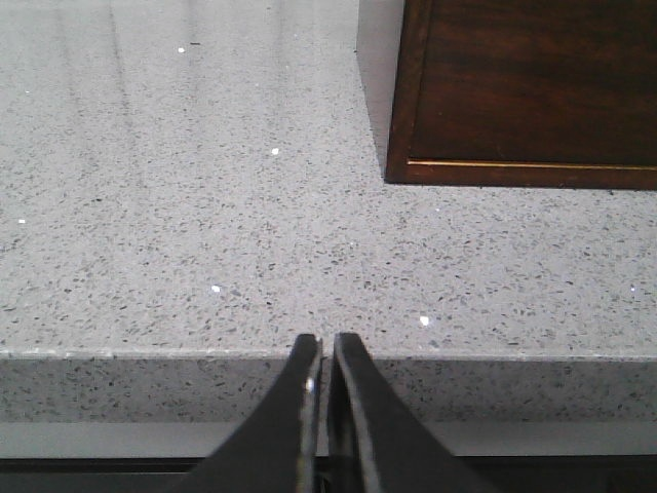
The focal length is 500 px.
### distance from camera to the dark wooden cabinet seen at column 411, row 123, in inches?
About 10.6 inches from the camera.

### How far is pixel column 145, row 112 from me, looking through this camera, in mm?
The camera is 358 millimeters from pixel column 145, row 112.

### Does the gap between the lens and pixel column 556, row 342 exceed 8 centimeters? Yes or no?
Yes

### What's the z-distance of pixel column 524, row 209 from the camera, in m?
Estimated at 0.267 meters.

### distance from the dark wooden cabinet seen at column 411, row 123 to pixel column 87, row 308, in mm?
It's about 176 millimeters.

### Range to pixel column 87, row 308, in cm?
I'd estimate 19.8 centimeters.

